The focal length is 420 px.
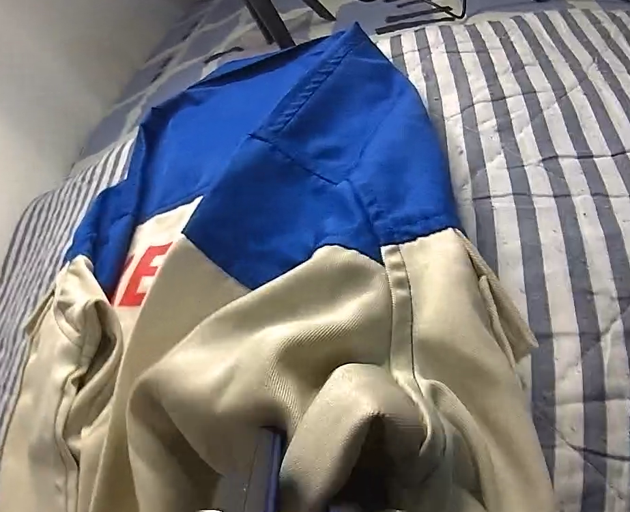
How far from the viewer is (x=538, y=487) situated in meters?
0.103

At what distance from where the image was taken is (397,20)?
37.6 centimetres

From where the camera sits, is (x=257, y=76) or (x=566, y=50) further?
(x=257, y=76)

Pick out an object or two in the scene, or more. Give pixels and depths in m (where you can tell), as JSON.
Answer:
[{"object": "striped quilt", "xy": [616, 149], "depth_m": 0.185}, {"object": "beige-and-blue jacket", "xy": [282, 259]}]

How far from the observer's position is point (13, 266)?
0.466 meters

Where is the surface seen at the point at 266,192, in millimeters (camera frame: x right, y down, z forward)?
(-23, -31, 198)

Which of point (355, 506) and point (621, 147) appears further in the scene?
point (621, 147)

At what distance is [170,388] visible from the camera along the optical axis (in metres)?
0.121

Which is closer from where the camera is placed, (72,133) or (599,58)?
(599,58)

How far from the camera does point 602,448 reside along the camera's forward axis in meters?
0.120

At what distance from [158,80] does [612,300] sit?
0.672m

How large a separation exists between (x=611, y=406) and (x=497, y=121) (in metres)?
0.176

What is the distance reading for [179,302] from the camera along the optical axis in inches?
6.83

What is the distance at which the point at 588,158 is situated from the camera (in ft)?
0.627

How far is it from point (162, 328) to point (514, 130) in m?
0.220

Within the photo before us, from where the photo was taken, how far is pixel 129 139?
469 millimetres

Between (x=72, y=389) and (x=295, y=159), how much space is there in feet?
0.564

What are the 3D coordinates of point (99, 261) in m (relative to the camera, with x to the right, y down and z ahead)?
(-0.167, -0.001, 0.298)
